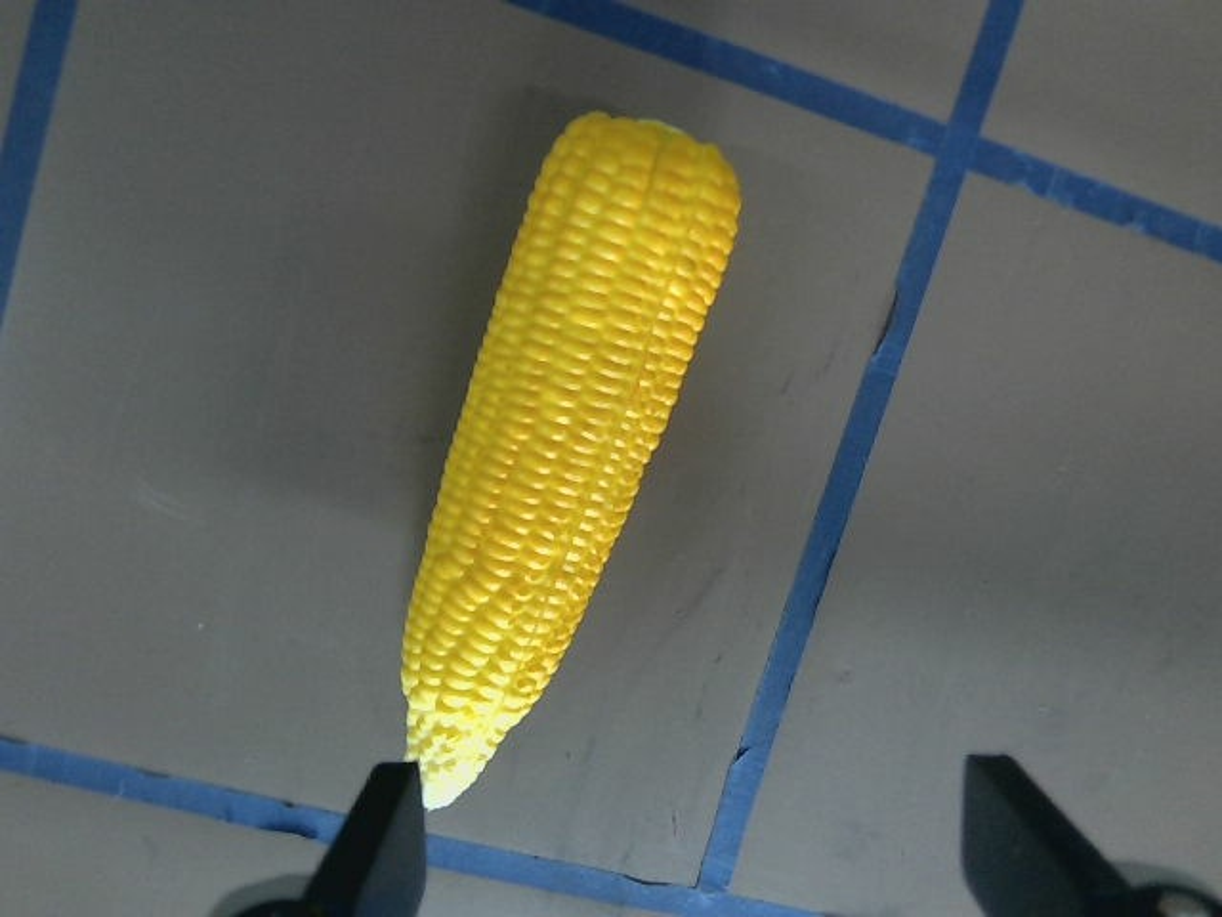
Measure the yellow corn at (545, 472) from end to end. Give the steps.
True size ≈ 18.2 cm
Opposite edges: (432, 806), (664, 124)
Size in the image = sqrt((664 - 432)^2 + (806 - 124)^2) = 720 px
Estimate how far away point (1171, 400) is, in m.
0.268
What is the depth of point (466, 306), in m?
0.243
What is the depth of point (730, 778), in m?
0.270
